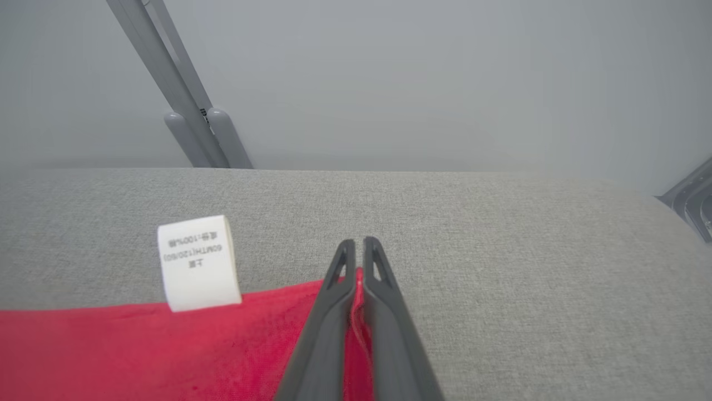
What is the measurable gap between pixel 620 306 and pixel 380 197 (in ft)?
0.506

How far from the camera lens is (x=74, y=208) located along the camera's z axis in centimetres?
20.0

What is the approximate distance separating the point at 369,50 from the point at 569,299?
32.2 cm

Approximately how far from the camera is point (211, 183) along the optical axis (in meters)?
0.213

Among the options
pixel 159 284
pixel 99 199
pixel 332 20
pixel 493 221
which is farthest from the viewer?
pixel 332 20

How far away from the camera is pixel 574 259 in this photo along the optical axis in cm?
16.4

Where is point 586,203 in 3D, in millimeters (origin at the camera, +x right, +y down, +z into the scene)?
(164, -13, 191)

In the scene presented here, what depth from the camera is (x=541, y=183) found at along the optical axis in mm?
204

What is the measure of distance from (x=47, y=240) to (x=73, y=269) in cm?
4.2

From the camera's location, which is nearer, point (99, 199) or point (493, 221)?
point (493, 221)

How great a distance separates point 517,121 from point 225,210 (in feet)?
1.357

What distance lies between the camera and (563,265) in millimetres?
162

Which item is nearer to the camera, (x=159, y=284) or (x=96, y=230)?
(x=159, y=284)

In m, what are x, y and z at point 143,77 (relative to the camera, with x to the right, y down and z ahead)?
(-0.281, -0.192, 0.351)

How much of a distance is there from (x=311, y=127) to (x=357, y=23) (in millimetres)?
151

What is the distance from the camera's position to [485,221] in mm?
182

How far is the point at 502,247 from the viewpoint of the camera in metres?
0.170

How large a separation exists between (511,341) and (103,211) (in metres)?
0.281

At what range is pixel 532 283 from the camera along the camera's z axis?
0.156 m

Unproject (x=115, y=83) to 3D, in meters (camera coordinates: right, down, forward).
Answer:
(-0.323, -0.186, 0.355)

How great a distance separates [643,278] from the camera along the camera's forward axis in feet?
0.514

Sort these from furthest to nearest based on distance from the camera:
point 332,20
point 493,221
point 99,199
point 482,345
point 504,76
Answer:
point 504,76, point 332,20, point 99,199, point 493,221, point 482,345

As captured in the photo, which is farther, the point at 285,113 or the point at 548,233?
the point at 285,113
